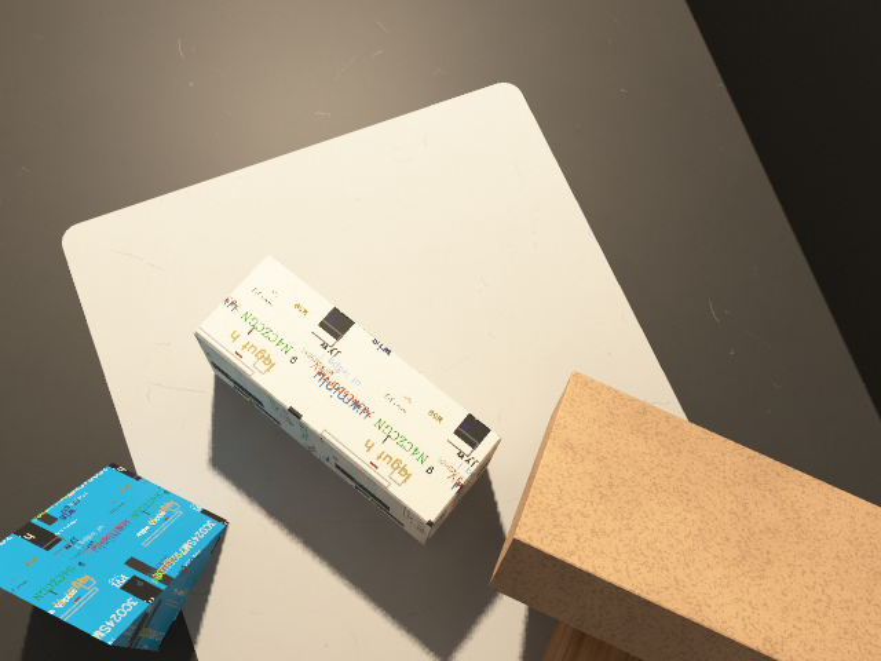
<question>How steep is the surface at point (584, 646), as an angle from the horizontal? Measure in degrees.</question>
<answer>0 degrees.</answer>
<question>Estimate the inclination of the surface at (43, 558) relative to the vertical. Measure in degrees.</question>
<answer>37 degrees.</answer>
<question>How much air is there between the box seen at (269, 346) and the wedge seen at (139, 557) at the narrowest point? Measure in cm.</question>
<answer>4 cm.</answer>
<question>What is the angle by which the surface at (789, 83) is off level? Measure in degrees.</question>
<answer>90 degrees.</answer>
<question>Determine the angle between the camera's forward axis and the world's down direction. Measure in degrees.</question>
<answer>20 degrees.</answer>
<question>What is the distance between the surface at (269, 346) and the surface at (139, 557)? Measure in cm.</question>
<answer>9 cm.</answer>
